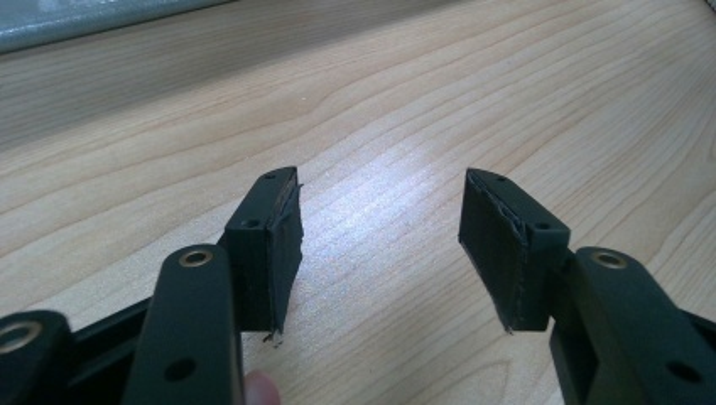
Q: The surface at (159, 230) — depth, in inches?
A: around 4.8 in
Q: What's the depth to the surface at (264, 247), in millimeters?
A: around 75 mm
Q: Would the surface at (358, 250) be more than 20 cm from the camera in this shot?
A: no
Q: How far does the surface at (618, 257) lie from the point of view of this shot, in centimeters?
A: around 7.3 cm
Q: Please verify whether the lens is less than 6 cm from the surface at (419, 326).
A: no
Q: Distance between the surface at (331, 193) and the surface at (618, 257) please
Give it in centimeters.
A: around 9.4 cm
